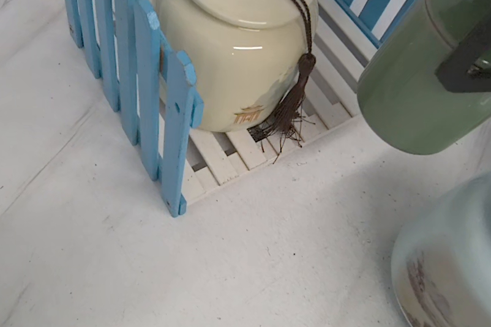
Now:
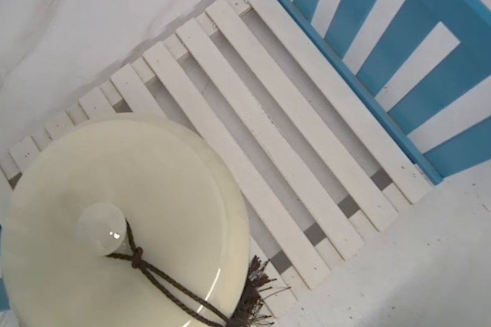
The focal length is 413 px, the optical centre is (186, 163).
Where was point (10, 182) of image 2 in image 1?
[106, 25]
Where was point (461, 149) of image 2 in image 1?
hidden
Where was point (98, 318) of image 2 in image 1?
out of view
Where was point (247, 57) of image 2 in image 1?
out of view
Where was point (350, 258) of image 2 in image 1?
[353, 126]
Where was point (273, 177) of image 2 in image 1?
hidden
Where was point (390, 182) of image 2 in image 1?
hidden
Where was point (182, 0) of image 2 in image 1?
out of view
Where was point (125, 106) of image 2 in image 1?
hidden
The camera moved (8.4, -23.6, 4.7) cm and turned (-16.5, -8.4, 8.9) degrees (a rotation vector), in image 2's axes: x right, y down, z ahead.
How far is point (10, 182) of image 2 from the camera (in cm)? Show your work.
Same point in image 1: (106, 25)
Lens distortion: small, but non-square pixels can throw off triangulation
Estimated depth ≈ 30.7 cm
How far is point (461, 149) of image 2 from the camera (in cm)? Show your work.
Same point in image 1: hidden, so can't triangulate
Estimated depth ≈ 25.3 cm
